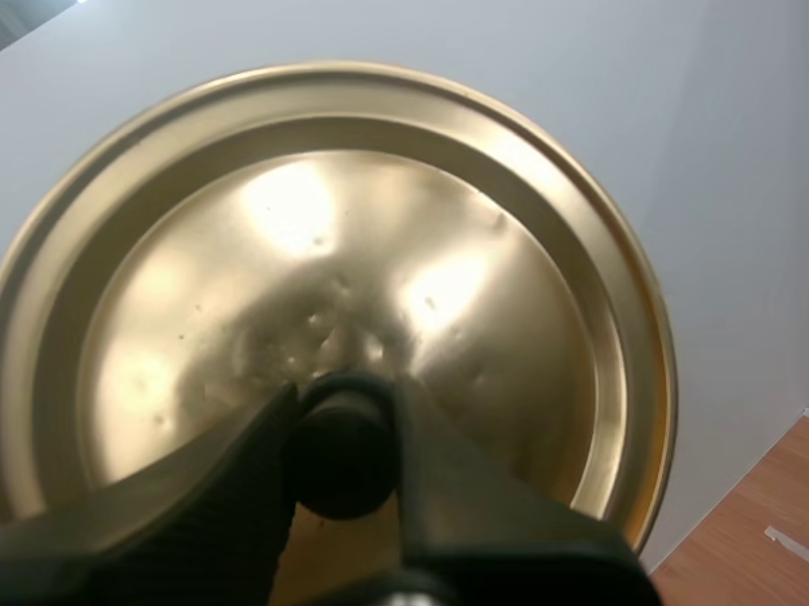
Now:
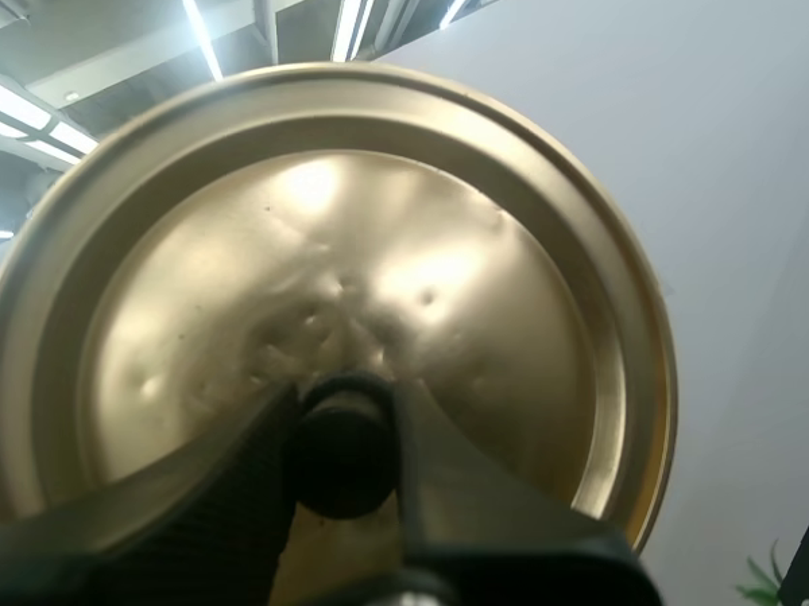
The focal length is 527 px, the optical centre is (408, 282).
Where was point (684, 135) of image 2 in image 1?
out of view
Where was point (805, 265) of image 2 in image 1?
[701, 119]
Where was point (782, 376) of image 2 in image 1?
[686, 230]
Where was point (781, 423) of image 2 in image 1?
[687, 274]
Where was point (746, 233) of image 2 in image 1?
[644, 92]
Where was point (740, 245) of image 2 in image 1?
[639, 105]
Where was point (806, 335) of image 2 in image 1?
[705, 188]
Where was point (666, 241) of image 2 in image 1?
[567, 109]
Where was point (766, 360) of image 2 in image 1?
[670, 216]
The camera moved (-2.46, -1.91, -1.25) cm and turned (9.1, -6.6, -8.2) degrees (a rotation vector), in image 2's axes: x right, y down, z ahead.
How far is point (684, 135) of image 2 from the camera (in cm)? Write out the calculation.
Match in image 1: out of view, so can't triangulate
Estimated depth ≈ 48.3 cm
